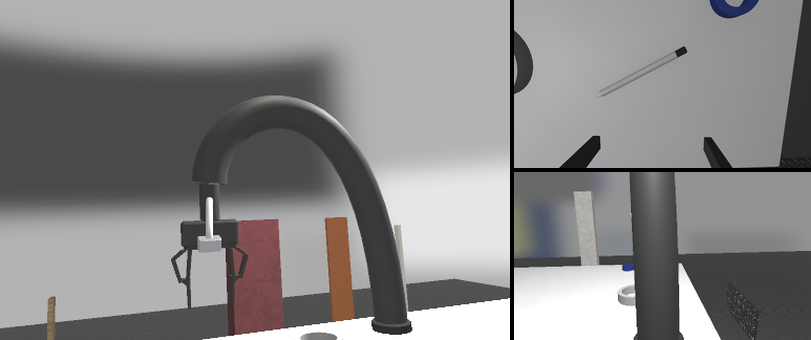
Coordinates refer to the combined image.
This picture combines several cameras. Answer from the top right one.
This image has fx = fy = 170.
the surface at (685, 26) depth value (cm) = 20.2
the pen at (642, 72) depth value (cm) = 20.7
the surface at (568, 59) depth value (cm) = 21.4
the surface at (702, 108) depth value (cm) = 22.8
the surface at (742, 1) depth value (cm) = 19.5
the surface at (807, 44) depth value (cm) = 98.9
